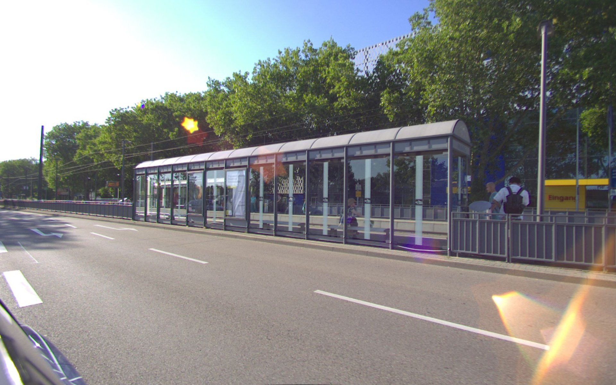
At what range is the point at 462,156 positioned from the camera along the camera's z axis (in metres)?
8.64

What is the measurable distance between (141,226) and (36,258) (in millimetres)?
7796

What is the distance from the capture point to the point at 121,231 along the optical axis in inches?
555

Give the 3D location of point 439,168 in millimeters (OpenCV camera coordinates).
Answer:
(23318, -3841, 54861)

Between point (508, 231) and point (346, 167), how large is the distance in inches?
160

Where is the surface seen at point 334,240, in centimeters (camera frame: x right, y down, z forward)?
(90, 136, 909)

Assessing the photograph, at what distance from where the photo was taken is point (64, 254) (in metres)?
8.26

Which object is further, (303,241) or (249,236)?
(249,236)

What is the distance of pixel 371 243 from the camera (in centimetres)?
839

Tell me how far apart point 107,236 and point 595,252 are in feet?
45.6

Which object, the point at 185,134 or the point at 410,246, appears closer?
the point at 410,246

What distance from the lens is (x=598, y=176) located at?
138 ft

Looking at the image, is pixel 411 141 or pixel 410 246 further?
pixel 410 246

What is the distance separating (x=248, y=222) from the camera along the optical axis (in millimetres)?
11466

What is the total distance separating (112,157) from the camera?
2168 inches

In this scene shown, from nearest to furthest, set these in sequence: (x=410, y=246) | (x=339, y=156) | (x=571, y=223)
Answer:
(x=571, y=223), (x=410, y=246), (x=339, y=156)

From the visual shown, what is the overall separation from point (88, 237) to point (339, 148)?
394 inches

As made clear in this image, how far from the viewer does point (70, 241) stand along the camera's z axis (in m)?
10.8

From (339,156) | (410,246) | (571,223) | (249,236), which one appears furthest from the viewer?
(249,236)

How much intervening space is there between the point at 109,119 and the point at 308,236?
55.3m

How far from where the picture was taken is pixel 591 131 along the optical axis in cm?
3062

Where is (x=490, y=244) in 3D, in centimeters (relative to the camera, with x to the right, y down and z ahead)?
(384, 106, 657)

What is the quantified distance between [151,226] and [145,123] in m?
40.4
